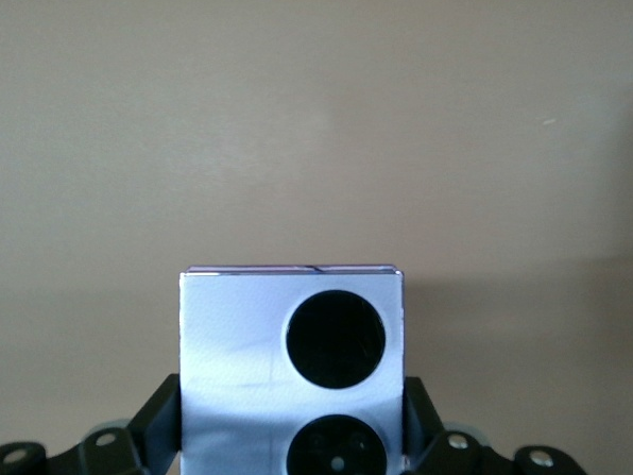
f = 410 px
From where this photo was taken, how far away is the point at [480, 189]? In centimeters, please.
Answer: 35.6cm
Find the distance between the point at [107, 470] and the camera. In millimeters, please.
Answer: 98mm
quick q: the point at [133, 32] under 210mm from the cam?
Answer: no
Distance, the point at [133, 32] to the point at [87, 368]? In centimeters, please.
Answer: 29.3cm
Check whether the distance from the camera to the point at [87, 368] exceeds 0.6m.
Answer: no
